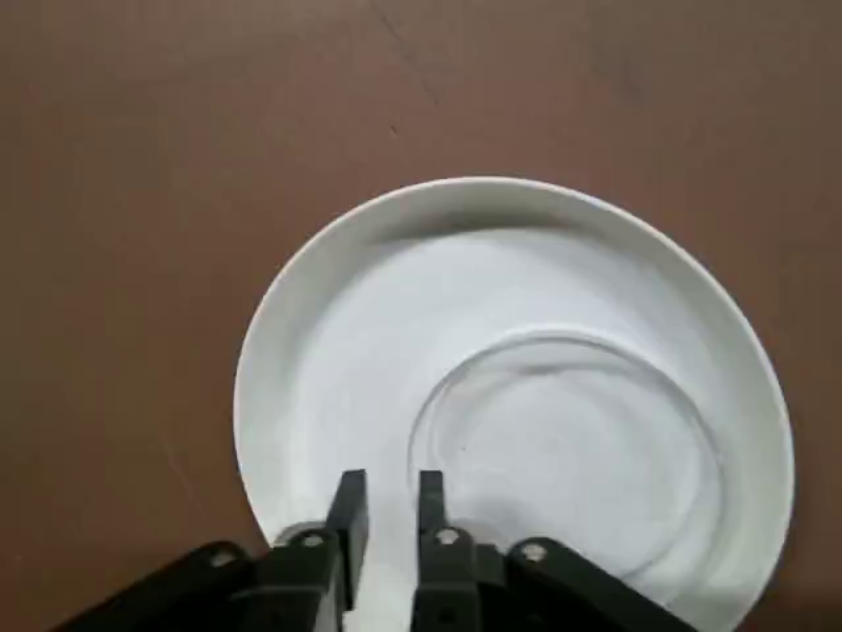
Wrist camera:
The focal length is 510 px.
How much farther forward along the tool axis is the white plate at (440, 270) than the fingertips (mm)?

34 millimeters

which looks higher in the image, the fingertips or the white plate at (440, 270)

the white plate at (440, 270)

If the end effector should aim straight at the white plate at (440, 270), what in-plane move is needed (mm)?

right 15 millimeters; up 68 millimeters

